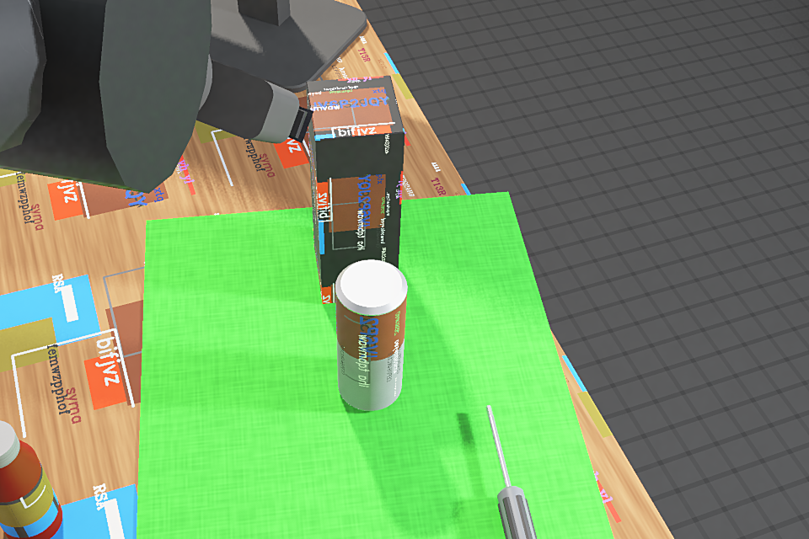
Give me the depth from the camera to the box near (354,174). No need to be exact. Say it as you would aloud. Seventy-seven centimetres.
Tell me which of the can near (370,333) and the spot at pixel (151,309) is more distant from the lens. The spot at pixel (151,309).
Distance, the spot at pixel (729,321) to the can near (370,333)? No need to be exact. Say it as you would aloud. One hundred forty-four centimetres.
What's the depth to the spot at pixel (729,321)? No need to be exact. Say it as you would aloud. Two hundred centimetres.
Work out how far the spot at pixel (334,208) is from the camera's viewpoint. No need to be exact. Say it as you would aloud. Eighty centimetres.
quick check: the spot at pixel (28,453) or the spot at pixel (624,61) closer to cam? The spot at pixel (28,453).
